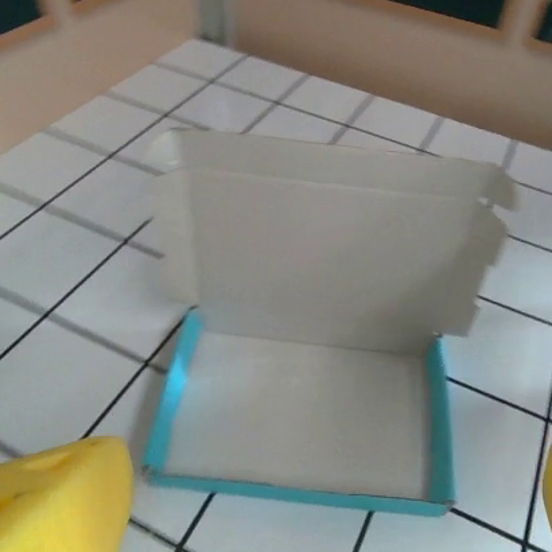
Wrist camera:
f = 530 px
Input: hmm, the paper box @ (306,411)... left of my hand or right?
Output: Hmm, left.
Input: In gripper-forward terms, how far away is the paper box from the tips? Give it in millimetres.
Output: 243 mm in the pointing direction.
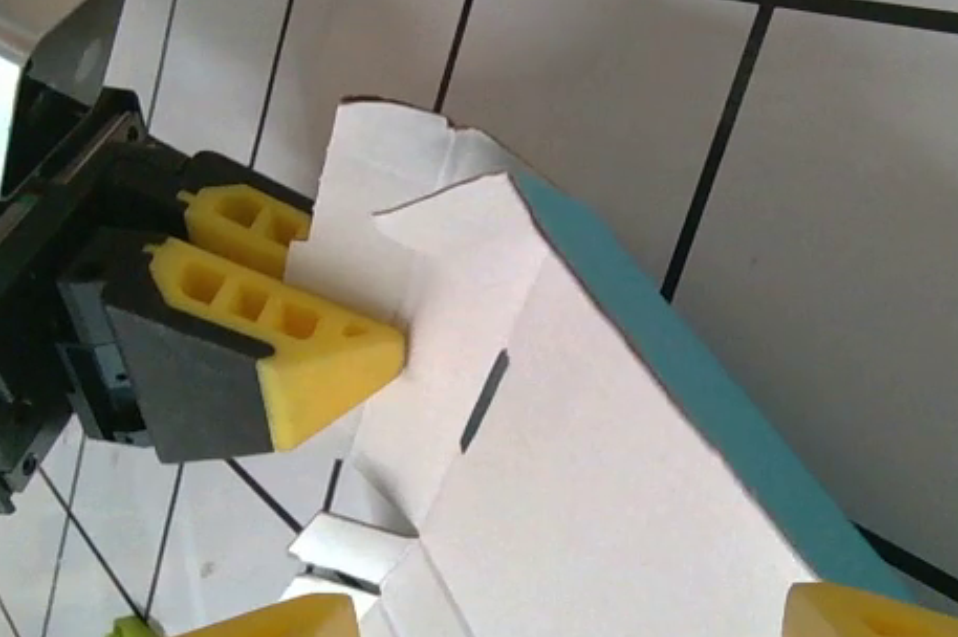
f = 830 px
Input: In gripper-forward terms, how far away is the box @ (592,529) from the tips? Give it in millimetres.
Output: 89 mm in the pointing direction.
